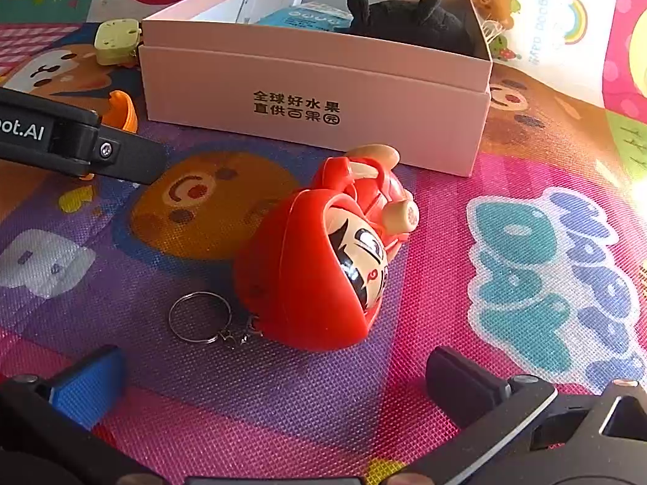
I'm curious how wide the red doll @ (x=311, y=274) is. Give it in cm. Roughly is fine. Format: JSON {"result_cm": 4}
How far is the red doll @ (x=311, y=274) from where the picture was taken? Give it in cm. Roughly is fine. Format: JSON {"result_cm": 13}
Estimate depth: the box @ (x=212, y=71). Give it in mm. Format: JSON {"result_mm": 242}
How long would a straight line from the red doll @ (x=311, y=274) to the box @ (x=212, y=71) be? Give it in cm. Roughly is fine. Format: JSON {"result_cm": 16}
